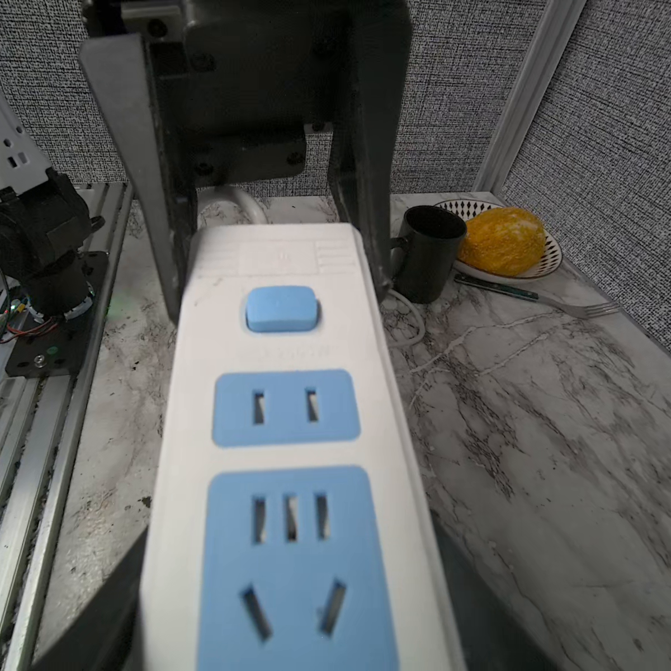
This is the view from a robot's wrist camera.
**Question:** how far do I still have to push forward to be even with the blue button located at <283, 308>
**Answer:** About 4.0 centimetres.

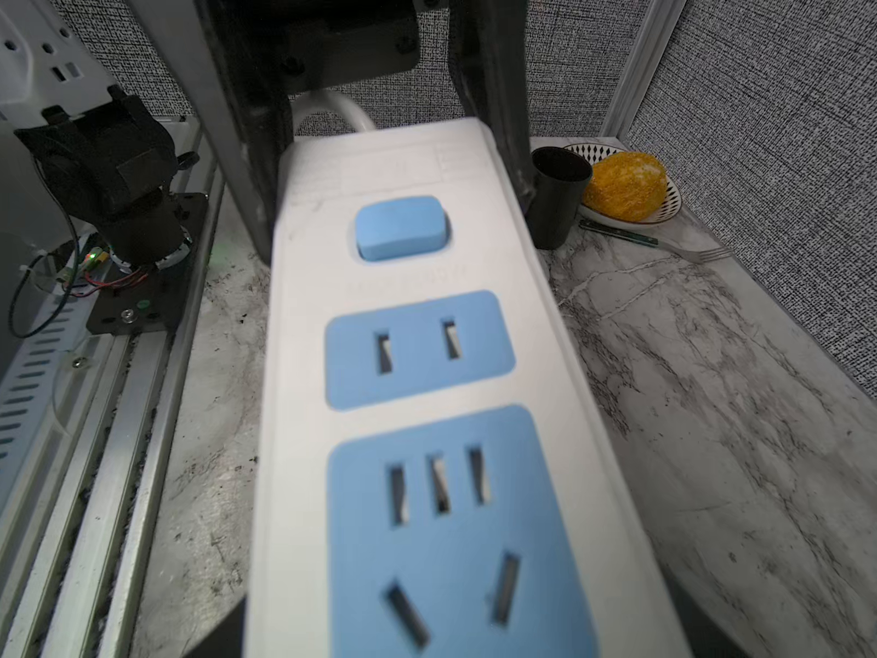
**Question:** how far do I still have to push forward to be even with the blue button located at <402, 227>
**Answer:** About 2.3 centimetres.

